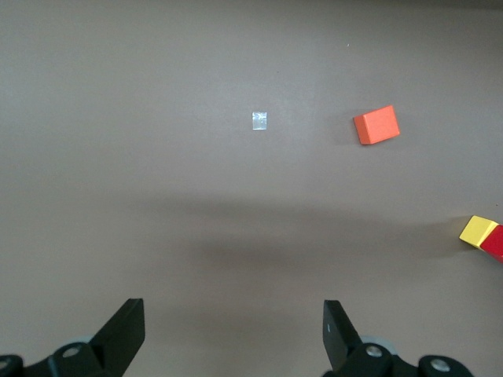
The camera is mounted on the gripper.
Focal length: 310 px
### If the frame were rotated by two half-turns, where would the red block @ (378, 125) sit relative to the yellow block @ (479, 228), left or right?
left

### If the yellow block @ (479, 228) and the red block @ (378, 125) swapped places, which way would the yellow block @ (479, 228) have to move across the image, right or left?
left

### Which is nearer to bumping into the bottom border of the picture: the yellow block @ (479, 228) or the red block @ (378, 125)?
the yellow block

